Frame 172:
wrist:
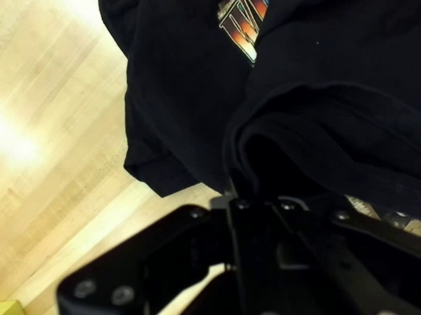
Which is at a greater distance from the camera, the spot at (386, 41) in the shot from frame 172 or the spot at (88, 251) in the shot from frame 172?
the spot at (88, 251) in the shot from frame 172
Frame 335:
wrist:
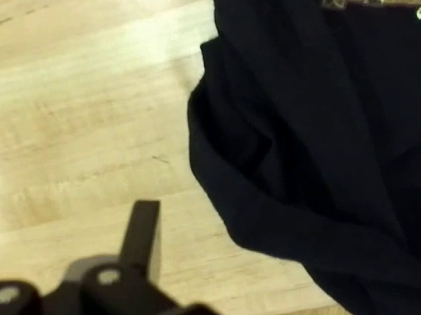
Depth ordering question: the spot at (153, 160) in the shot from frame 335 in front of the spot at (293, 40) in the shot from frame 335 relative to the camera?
no
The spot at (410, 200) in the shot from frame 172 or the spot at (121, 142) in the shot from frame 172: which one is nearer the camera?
the spot at (410, 200) in the shot from frame 172
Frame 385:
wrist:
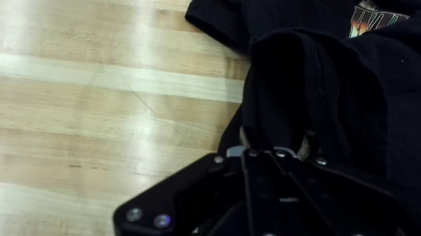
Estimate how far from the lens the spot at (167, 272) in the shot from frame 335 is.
372 millimeters
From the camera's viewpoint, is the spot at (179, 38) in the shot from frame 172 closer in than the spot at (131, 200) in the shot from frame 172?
yes
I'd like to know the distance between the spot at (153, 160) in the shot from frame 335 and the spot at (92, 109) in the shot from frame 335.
49 millimeters
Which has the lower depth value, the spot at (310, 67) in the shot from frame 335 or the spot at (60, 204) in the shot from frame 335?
the spot at (310, 67) in the shot from frame 335
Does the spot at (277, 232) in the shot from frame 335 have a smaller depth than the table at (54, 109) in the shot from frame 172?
yes
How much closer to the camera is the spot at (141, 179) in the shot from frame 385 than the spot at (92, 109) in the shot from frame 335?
103 millimeters
